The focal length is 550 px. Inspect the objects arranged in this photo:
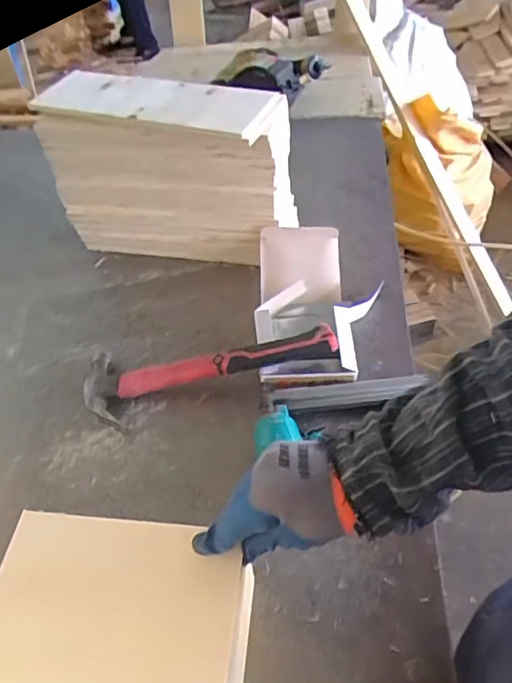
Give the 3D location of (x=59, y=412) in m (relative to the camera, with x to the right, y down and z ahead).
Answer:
(-0.261, 0.094, 0.727)

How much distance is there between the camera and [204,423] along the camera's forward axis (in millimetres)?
695

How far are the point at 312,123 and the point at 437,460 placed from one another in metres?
0.97

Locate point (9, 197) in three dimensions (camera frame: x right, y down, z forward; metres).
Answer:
(-0.451, -0.264, 1.002)

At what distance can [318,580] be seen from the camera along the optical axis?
560 millimetres

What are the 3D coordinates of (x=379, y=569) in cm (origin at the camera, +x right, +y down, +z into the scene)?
(12.8, 23.6, 56.6)

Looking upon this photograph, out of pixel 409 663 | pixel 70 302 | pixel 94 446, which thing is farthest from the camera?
pixel 70 302

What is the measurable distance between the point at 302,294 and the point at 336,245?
0.11 meters

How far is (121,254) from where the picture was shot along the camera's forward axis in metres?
0.94

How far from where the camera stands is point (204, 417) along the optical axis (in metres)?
0.70

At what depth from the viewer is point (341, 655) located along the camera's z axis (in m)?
0.53

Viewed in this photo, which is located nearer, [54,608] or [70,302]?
[54,608]

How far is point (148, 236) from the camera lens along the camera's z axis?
903mm

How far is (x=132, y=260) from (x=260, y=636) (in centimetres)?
62.4

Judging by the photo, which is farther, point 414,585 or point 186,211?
point 186,211

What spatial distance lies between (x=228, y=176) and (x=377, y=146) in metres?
0.54

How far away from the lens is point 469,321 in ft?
6.23

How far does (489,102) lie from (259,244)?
192.4cm

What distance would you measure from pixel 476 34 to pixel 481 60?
19.9cm

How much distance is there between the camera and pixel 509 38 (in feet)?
7.61

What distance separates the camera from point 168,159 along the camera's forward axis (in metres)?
0.78

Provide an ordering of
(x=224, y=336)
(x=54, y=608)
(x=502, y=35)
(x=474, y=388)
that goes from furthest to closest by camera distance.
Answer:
(x=502, y=35) > (x=224, y=336) > (x=54, y=608) > (x=474, y=388)

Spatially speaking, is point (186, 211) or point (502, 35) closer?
point (186, 211)
